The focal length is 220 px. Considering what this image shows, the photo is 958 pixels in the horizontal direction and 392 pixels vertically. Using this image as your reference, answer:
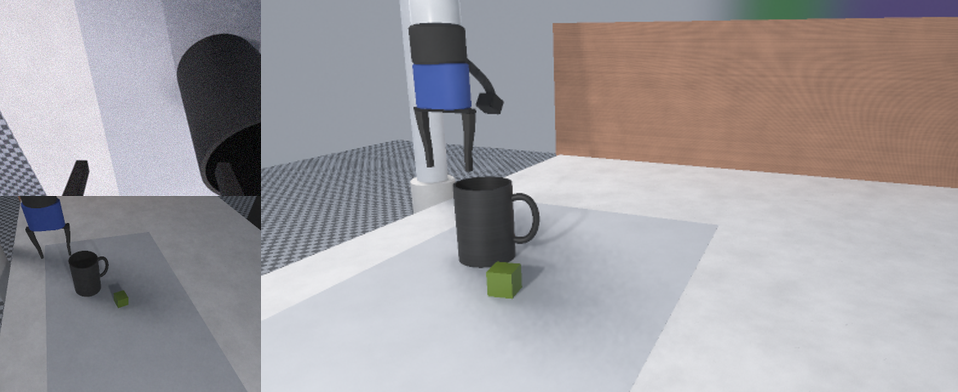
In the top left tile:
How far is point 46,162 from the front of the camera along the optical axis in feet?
1.02

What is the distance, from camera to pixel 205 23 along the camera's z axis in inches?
7.27

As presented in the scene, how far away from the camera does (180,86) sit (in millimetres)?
196

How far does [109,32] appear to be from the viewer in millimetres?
194

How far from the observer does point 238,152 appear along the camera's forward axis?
0.18m

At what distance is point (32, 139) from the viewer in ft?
0.93

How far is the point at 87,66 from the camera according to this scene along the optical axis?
217 mm

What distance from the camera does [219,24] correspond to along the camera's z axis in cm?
18.5
